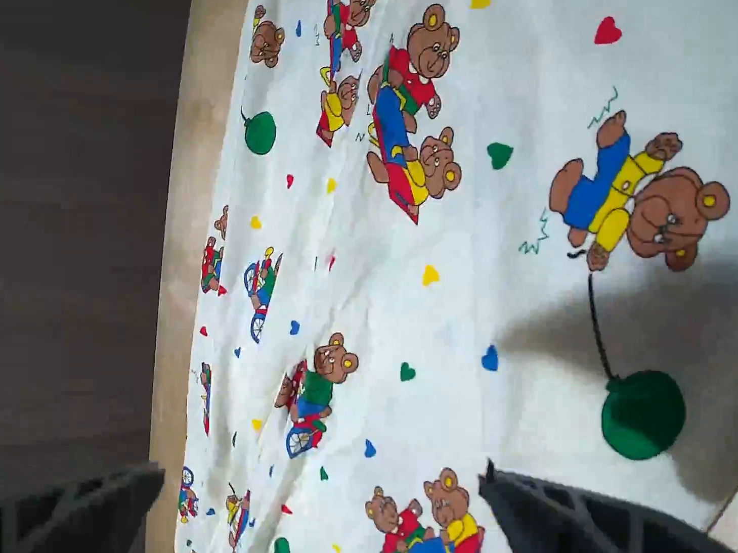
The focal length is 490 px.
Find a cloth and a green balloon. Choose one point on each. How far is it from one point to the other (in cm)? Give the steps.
Cloth: at (658, 75), depth ≈ 12.4 cm
Green balloon: at (644, 413), depth ≈ 13.5 cm
Difference across the image ≈ 9.6 cm
Depth difference = 13.5 - 12.4 = 1.1 cm
Total distance = √(difference across the image² + depth difference²) = √(9.6² + 1.1²) = 9.7 cm
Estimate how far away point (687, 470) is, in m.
0.125
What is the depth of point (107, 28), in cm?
82.5
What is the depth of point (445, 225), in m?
0.196
